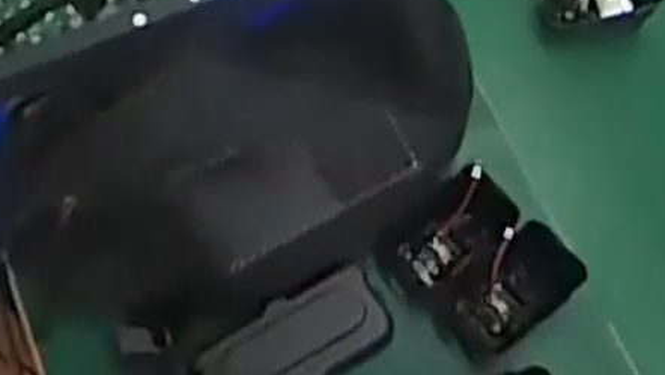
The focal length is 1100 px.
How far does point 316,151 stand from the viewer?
0.586 meters

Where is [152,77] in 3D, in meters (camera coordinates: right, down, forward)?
(-0.097, -0.059, 0.587)

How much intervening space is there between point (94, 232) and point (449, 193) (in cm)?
19.8

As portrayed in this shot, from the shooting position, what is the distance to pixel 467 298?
60.7cm

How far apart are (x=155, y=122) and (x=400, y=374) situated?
18.8 centimetres

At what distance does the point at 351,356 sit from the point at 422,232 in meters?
0.080

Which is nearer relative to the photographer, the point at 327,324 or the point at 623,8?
the point at 327,324

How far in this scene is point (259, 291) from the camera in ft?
1.919

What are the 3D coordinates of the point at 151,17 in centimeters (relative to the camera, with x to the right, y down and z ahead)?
(-9.8, -9.2, 58.7)

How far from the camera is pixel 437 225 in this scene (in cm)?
61.8

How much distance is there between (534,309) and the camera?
23.72 inches

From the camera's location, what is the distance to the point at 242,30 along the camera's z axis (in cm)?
59.0

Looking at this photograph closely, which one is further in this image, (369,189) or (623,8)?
(623,8)

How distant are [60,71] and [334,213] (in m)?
0.165

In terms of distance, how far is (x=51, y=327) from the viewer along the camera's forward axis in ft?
1.954

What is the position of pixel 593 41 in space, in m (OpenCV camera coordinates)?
(0.164, -0.092, 0.699)

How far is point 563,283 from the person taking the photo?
1.945 ft

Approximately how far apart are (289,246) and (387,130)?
0.081 meters

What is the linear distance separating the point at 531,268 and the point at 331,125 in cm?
13.3

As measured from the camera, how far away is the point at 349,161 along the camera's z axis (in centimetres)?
58.5
